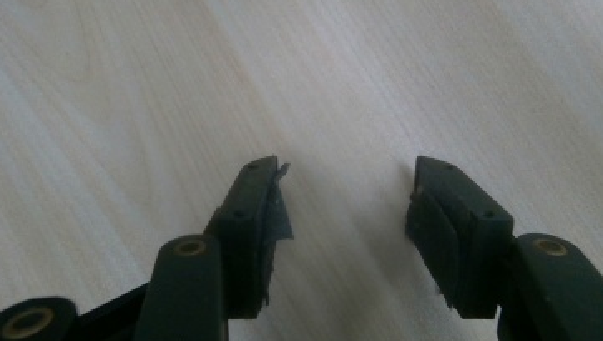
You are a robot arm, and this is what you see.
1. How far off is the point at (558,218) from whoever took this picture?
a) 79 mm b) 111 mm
b
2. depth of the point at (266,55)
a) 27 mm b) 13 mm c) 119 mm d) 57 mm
c
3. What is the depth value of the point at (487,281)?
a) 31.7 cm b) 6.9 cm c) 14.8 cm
b
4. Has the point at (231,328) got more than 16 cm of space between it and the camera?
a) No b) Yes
a
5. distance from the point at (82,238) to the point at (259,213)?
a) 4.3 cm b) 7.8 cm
b
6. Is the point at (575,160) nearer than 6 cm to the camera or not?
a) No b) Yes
a
